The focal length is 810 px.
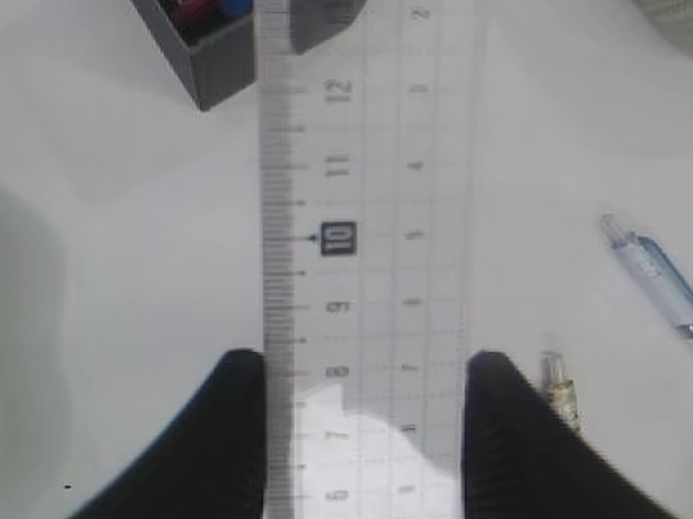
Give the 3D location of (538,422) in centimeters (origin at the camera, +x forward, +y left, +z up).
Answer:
(9.7, -2.2, -1.9)

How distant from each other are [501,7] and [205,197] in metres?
0.144

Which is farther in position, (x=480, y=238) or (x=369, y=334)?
(x=480, y=238)

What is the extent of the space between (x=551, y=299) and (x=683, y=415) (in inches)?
2.92

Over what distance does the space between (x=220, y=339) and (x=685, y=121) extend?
0.213m

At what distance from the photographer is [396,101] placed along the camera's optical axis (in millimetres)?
102

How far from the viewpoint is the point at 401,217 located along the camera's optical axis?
0.106 meters

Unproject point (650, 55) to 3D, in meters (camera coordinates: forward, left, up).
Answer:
(0.340, -0.129, 0.086)

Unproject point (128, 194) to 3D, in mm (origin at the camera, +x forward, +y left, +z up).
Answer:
(310, 83, 25)

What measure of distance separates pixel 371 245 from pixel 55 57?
0.240 m

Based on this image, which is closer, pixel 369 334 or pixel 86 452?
pixel 369 334

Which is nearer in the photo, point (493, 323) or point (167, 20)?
point (167, 20)

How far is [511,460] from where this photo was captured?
0.091 meters

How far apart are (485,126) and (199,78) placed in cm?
13.3

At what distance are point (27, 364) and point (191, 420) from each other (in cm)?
23.1

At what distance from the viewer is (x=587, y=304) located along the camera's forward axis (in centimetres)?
33.8

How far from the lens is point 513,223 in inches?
13.10

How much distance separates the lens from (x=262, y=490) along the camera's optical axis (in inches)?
4.42

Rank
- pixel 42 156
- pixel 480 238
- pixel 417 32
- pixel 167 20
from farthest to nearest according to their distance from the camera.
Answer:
1. pixel 480 238
2. pixel 42 156
3. pixel 167 20
4. pixel 417 32

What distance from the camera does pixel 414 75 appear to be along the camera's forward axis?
0.102 meters

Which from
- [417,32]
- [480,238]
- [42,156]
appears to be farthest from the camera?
[480,238]

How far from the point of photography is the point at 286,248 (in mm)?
106

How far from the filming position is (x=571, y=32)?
33.4 centimetres
